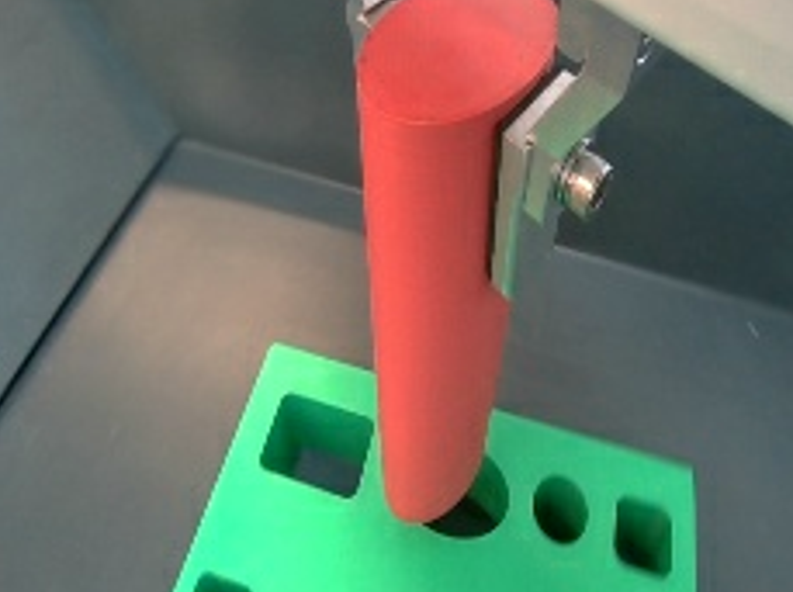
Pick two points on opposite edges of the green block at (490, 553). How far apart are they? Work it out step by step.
True span ≈ 23.7 cm
Edges: (188, 553), (694, 553)
Apparent span = 694 − 188 = 506 px
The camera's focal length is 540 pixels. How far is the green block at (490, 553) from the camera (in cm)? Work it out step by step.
Distance = focal length × true span ÷ apparent span = 540 × 23.7 ÷ 506 = 25.3 cm
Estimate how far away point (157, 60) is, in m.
0.42
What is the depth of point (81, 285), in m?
0.39
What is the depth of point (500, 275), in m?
0.13
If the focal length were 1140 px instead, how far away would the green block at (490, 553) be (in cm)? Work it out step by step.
Distance = focal length × true span ÷ apparent span = 1140 × 23.7 ÷ 506 = 53.4 cm
